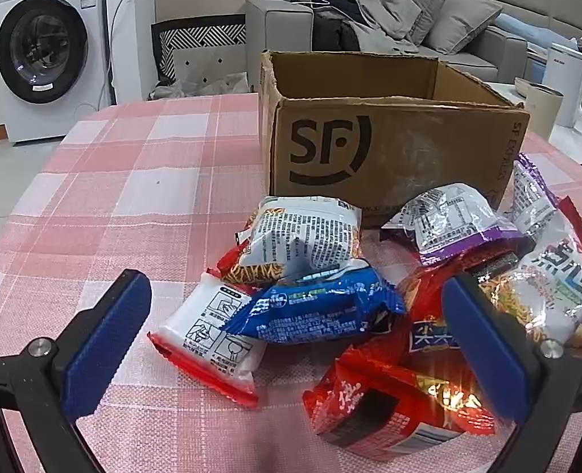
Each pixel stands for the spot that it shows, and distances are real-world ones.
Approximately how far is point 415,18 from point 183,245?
213.7 cm

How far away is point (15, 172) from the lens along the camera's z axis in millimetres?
1522

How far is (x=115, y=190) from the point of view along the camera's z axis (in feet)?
1.292

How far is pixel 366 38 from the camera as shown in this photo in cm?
154.0

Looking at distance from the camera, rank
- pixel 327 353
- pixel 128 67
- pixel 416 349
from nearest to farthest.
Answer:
pixel 416 349
pixel 327 353
pixel 128 67

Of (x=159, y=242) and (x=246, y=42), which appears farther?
(x=246, y=42)

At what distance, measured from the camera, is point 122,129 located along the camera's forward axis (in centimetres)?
53.5

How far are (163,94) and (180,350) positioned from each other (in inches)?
89.98

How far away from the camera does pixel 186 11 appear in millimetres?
2010

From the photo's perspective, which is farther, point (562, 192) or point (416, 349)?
point (562, 192)

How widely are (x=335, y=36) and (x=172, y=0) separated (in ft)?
4.238

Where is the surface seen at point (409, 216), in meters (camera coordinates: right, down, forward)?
(0.100, -0.015, 0.285)

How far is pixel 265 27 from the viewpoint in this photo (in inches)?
56.87

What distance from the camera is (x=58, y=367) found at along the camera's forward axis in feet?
0.205

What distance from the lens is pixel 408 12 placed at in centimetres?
173.1

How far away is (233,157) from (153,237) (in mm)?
182

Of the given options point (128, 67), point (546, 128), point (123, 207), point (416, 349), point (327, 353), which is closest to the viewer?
point (416, 349)

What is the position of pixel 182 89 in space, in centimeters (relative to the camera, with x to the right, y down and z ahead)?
(-79.8, -103.6, 229.2)

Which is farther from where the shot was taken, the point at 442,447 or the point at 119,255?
the point at 119,255

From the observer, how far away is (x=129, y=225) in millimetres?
348

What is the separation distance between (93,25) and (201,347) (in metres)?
1.959

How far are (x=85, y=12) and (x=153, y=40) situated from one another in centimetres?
74.2

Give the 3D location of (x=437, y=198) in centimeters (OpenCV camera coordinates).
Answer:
(12.5, -2.9, 28.2)
